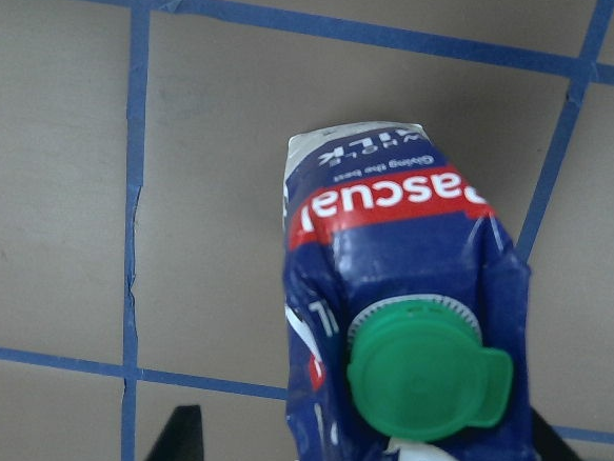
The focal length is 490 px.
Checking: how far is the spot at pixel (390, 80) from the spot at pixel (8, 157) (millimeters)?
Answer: 225
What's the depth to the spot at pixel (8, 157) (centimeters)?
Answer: 29.0
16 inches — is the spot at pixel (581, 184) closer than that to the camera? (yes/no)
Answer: Yes
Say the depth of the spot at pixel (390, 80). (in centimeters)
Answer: 26.6
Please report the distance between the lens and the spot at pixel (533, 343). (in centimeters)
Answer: 32.2
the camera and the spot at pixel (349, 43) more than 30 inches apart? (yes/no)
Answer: No
